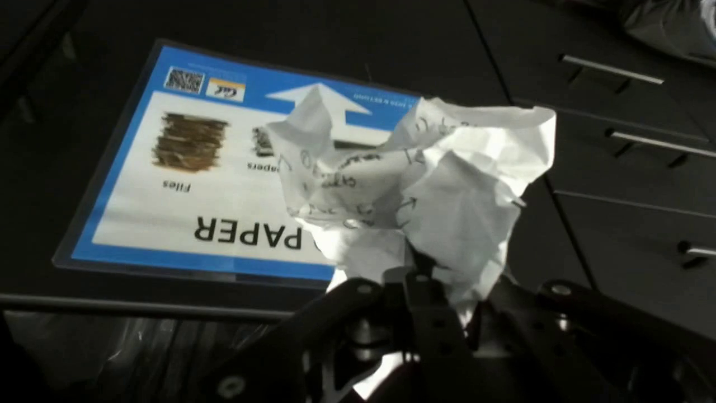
- how far away is the plastic liner seen at (139,342) from the point at (4,192)
(in centimetres) Round it.
= 31
- how far away is the point at (598,85) from the point at (169,248)
(in centimetres) Round it.
= 56
- how far away is the point at (21,323) from the point at (544,51)
(in centimetres) Round it.
= 65
- how far away is the point at (83,19) from the point at (241,190)
(in centimetres) Round it.
= 23
- The point at (83,19) further away than the plastic liner seen at (139,342)?
= nope
